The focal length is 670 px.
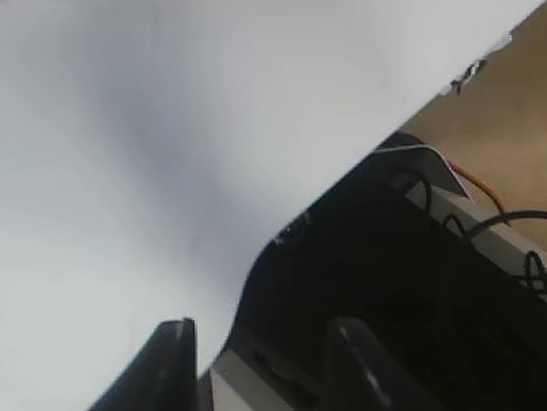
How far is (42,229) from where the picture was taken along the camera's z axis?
0.912 feet

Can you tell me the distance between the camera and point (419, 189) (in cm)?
95.2

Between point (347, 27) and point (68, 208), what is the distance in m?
0.15

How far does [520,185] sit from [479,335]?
654 millimetres

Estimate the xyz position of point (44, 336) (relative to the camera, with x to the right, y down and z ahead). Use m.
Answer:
(-0.097, 0.056, 0.283)

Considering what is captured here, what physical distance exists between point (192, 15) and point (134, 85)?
0.129 ft

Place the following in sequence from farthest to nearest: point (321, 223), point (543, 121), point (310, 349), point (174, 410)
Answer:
point (543, 121) > point (321, 223) > point (310, 349) > point (174, 410)

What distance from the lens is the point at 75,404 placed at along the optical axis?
0.29m

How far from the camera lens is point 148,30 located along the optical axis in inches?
11.06

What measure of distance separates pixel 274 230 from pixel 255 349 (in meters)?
0.53

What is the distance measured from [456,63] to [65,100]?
183 mm

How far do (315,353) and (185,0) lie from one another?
1.709 ft

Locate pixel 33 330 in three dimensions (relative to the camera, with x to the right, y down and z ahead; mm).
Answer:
(-101, 53, 282)

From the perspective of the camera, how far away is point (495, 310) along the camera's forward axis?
2.271ft

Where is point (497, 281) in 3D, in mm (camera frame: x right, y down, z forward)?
(235, 79, 719)

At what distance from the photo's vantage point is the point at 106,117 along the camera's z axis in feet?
0.92

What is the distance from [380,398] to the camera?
3.53 inches

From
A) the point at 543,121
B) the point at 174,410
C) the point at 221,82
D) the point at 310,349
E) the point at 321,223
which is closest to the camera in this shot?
the point at 174,410

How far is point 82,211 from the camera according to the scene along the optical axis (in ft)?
0.93

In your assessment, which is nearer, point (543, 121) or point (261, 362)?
point (261, 362)

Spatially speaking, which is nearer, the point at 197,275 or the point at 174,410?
the point at 174,410

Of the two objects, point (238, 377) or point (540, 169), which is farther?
point (540, 169)

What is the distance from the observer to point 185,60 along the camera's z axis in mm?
287
